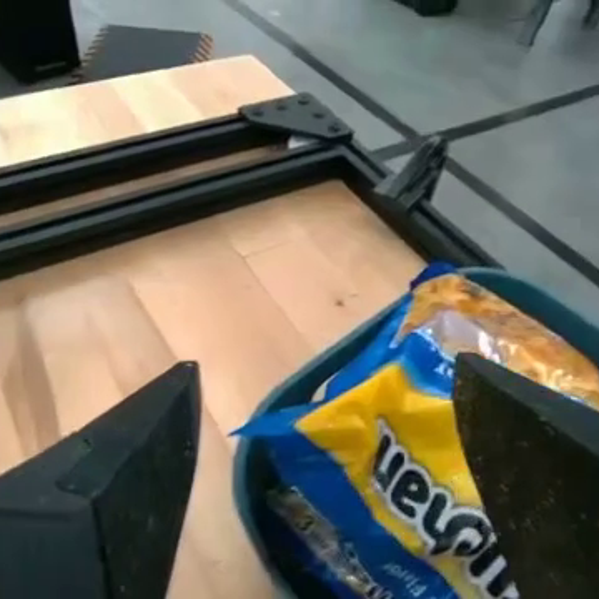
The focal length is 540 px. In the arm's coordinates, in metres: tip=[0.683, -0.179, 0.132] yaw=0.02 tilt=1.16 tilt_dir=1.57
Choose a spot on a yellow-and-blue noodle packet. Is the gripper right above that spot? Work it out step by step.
Yellow-and-blue noodle packet: at (405, 475)
Where the gripper would land: (296, 512)
Error right in the picture ≈ 0.026 m
Error up in the picture ≈ 0.001 m
Picture right, in the arm's axes = (cos(yaw), sin(yaw)) = (cos(0.02), sin(0.02)) = (1.000, 0.020)
Picture up, in the arm's axes = (-sin(yaw), cos(yaw)) = (-0.020, 1.000)
Move = error right * picture right + error up * picture up = 0.026 * (1.000, 0.020) + 0.001 * (-0.020, 1.000) = (0.026, 0.002) m
New position = tip + move = (0.683, -0.179) + (0.026, 0.002) = (0.709, -0.177) m
Distance to move = sqrt(0.026^2 + 0.002^2) = 0.026 m
Lined up (within 0.02 m)? 0.026 >= 0.02, so no
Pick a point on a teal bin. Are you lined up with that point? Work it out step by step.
Teal bin: at (313, 386)
Where the gripper would land: (296, 512)
Error right in the picture ≈ 0.007 m
Error up in the picture ≈ 0.041 m
Picture right, in the arm's axes = (cos(yaw), sin(yaw)) = (cos(0.02), sin(0.02)) = (1.000, 0.020)
Picture up, in the arm's axes = (-sin(yaw), cos(yaw)) = (-0.020, 1.000)
Move = error right * picture right + error up * picture up = 0.007 * (1.000, 0.020) + 0.041 * (-0.020, 1.000) = (0.006, 0.041) m
New position = tip + move = (0.683, -0.179) + (0.006, 0.041) = (0.689, -0.138) m
Distance to move = sqrt(0.006^2 + 0.041^2) = 0.041 m
Lined up (within 0.02 m)? 0.041 >= 0.02, so no
